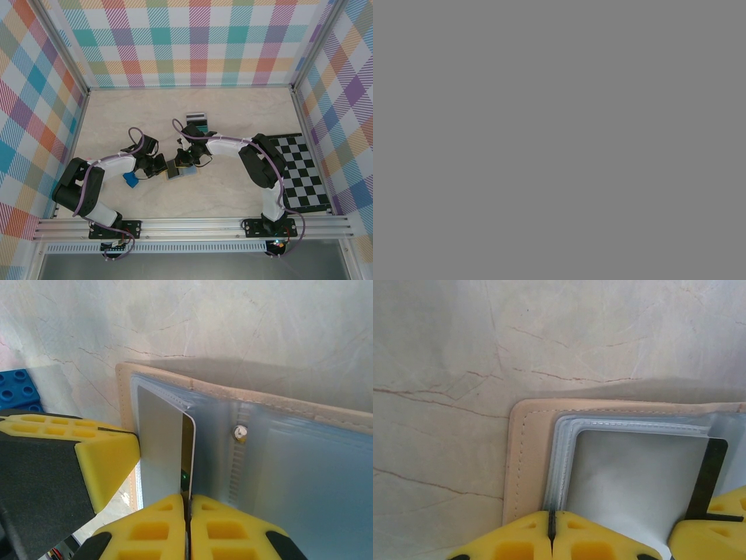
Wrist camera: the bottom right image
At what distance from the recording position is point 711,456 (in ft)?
0.319

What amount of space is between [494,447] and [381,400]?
30 mm

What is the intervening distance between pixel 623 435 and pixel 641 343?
0.107 ft

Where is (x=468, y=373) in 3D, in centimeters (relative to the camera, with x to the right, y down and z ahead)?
(-2.3, -1.1, 6.5)

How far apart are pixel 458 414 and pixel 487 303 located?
0.028 m

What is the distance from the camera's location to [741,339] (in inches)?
4.86

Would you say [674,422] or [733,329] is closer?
[674,422]

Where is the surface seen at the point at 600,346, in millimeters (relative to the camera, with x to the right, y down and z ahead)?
(13, -23, 83)

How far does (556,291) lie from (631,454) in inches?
2.28

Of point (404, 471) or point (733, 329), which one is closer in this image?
point (404, 471)

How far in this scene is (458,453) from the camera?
71 millimetres

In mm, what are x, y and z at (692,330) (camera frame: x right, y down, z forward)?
(51, -35, 103)

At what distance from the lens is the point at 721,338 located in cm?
11.5

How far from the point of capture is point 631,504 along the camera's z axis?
101mm

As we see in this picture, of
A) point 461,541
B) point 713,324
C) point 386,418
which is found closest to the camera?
point 386,418

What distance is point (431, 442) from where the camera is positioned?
0.217 ft

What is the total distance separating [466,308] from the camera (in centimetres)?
6.0

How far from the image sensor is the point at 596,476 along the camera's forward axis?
0.091 meters

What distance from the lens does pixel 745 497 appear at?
0.108 meters

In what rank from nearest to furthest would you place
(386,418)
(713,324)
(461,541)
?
1. (386,418)
2. (461,541)
3. (713,324)

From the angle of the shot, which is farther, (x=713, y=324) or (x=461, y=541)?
(x=713, y=324)
